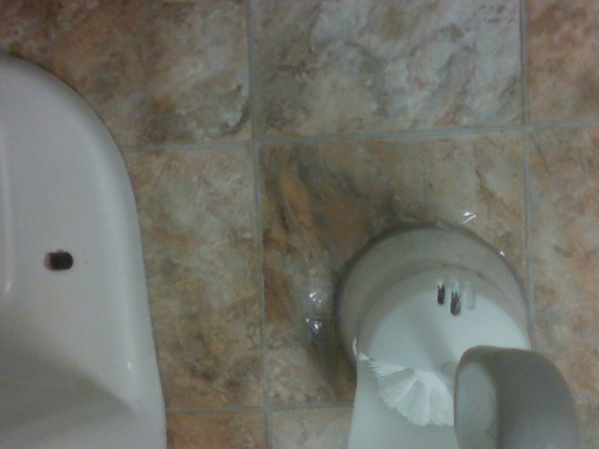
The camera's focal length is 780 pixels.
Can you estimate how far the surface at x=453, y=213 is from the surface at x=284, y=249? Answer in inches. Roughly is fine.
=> 5 in
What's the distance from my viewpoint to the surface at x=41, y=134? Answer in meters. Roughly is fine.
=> 0.58 m
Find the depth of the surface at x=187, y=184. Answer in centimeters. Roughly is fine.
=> 58 cm
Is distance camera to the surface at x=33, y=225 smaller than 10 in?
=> no
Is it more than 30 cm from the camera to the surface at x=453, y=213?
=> yes
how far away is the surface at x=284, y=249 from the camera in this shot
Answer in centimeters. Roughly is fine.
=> 57 cm
